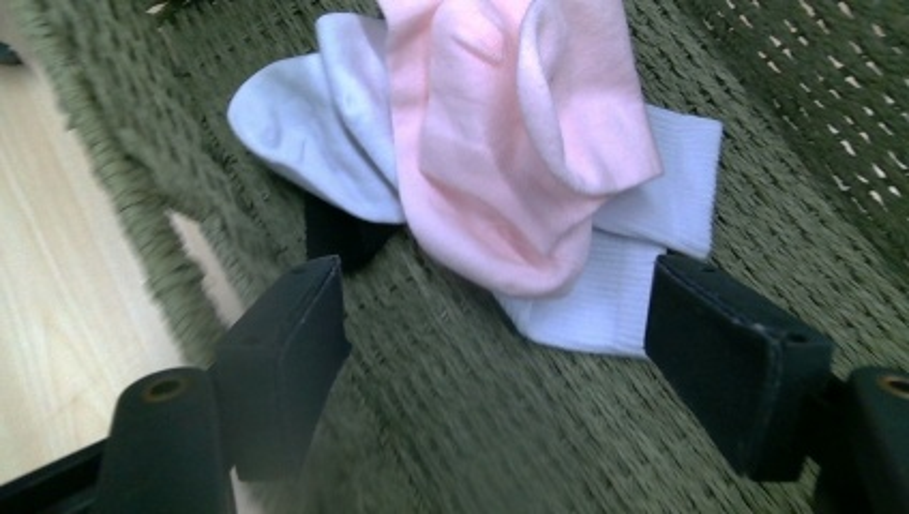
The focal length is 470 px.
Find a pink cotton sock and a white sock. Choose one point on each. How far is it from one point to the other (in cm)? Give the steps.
Pink cotton sock: at (509, 168), depth ≈ 17.2 cm
White sock: at (322, 144), depth ≈ 21.2 cm
Gap in the image plane ≈ 8.2 cm
Depth gap = 21.2 - 17.2 = 4.0 cm
Straight-line distance = √(gap in the image plane² + depth gap²) = √(8.2² + 4.0²) = 9.1 cm
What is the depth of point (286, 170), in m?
0.20
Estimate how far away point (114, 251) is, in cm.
23.2
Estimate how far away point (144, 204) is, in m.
0.12
